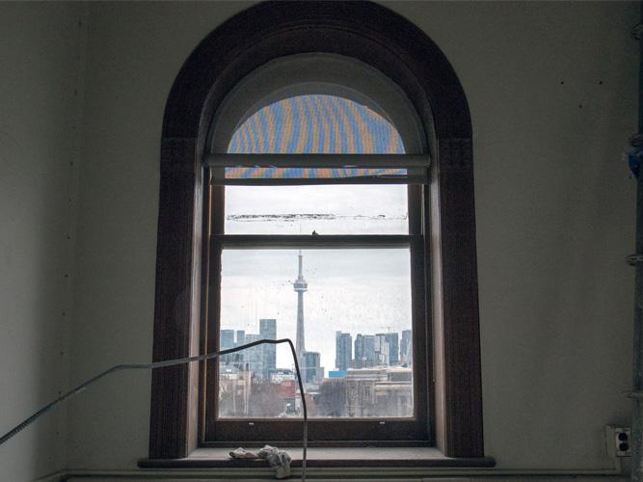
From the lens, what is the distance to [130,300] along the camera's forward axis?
258 cm

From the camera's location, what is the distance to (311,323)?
277 centimetres

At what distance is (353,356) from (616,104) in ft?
4.73

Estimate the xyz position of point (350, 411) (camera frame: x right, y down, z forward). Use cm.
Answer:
(12, 68, 274)

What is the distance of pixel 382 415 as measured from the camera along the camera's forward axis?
2.74 meters

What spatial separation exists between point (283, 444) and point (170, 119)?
136 centimetres

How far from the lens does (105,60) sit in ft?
8.94

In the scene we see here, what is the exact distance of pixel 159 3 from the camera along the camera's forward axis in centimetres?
277

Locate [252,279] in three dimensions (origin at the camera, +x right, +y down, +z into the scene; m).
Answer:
(-0.29, 0.16, 2.81)

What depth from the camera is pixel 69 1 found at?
8.47 feet

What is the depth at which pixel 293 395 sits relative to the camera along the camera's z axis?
108 inches

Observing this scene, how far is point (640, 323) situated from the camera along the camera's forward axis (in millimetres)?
2393

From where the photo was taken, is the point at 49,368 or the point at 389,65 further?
the point at 389,65

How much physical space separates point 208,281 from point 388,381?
0.84 meters

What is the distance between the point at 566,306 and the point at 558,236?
0.27 metres

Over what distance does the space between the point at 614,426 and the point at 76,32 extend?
252 cm

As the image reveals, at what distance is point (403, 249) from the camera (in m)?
2.84

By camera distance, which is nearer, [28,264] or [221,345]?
[28,264]

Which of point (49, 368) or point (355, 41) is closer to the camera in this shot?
point (49, 368)

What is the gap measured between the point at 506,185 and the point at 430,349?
2.35 ft

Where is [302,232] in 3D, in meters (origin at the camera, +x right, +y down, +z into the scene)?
(-0.08, -0.03, 2.84)
